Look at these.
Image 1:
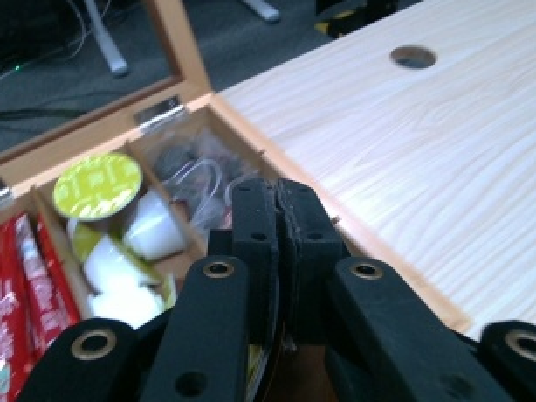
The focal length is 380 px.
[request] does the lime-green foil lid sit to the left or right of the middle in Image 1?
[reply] Left.
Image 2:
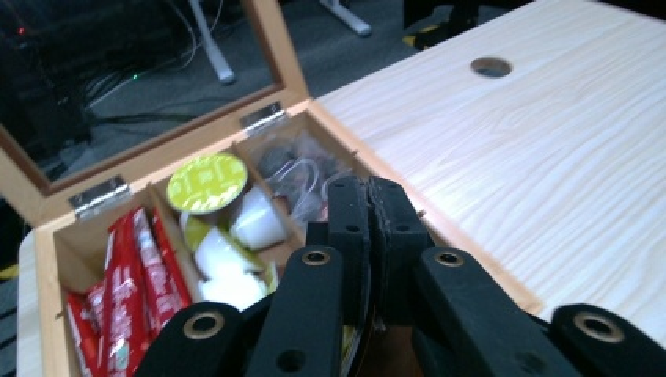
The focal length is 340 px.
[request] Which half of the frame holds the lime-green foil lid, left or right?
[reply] Left.
